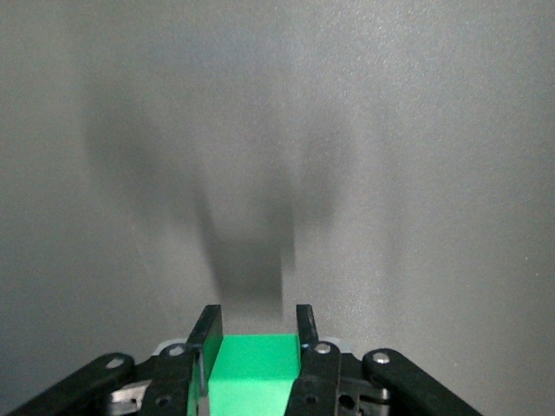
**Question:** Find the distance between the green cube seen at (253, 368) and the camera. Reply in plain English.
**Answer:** It's 12.6 cm away.

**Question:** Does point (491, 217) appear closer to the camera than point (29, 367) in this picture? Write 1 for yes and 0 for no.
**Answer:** 1

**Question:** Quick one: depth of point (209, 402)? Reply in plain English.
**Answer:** 12.3 cm.

